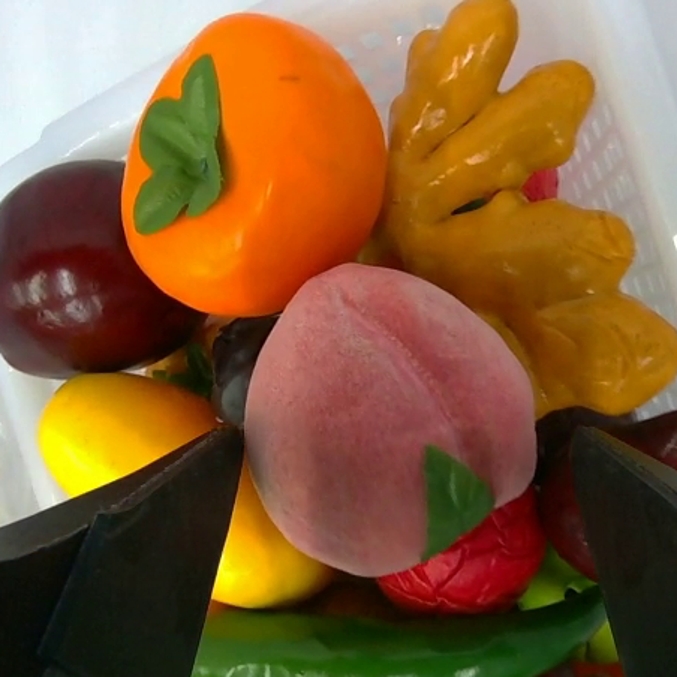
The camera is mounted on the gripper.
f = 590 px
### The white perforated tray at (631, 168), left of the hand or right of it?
right

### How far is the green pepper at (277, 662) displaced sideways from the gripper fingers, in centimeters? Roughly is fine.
4 centimeters left

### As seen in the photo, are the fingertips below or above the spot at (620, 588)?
above

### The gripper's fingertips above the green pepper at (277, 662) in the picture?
yes

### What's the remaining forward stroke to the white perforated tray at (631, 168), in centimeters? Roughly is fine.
7 centimeters

